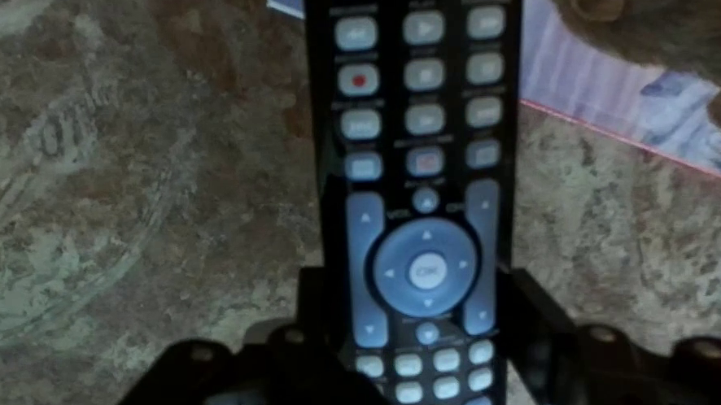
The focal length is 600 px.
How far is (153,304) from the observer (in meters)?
0.208

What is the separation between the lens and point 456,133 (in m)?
0.140

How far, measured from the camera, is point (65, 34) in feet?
0.604

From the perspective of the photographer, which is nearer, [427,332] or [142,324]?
[427,332]

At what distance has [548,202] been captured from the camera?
0.219m

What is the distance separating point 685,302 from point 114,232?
0.695 feet

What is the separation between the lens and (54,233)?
19.8cm

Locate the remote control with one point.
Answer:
[422,132]

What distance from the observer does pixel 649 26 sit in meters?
0.205

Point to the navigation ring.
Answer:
[397,250]

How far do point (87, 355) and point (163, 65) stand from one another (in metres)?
0.109

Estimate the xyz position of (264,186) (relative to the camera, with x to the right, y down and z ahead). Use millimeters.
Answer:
(-33, -5, 204)

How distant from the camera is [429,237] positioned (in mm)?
146

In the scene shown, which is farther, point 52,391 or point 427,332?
point 52,391

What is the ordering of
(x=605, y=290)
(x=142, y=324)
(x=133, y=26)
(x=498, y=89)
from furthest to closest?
(x=605, y=290) → (x=142, y=324) → (x=133, y=26) → (x=498, y=89)

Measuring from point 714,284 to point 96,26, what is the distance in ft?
0.778

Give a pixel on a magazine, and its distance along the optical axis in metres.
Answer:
(671,36), 0.207 metres

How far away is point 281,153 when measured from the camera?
20.2cm

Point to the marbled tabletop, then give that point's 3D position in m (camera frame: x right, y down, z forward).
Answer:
(28, 174), at (-0.111, -0.010, 0.192)

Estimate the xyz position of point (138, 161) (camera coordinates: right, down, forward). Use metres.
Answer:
(-0.075, -0.014, 0.196)
